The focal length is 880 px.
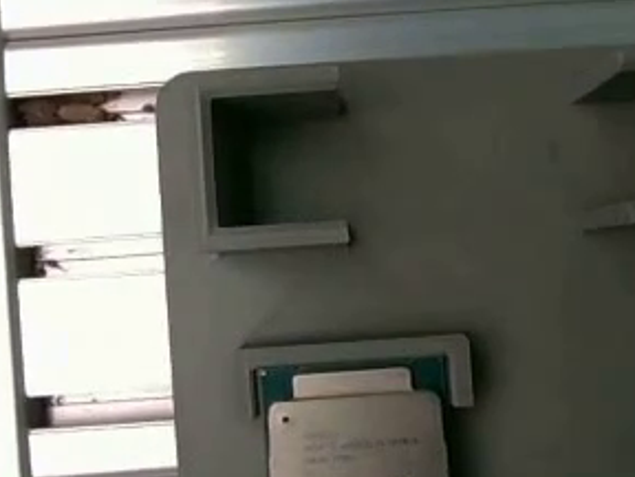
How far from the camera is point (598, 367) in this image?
0.223 metres

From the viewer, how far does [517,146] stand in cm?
22.5

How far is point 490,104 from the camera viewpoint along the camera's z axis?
22.6 centimetres

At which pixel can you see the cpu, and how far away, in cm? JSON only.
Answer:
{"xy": [356, 464], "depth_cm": 21.0}

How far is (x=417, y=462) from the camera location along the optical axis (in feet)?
0.687

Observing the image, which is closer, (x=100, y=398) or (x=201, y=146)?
(x=201, y=146)

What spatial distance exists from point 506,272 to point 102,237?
107 millimetres

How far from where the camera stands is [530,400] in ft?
0.735

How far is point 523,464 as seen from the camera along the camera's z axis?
224 mm

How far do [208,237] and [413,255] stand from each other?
0.061 metres

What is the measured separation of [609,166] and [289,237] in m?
0.091

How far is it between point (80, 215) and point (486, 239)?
0.351ft

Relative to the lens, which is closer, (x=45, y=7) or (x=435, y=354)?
(x=435, y=354)

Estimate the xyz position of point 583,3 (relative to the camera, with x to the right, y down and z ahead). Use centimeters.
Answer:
(7.1, -6.3, 23.1)

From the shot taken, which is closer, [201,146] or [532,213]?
[201,146]

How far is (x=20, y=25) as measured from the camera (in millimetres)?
236

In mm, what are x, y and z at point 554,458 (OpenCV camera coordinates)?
(61, 57, 224)

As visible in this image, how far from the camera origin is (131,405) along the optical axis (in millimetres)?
234
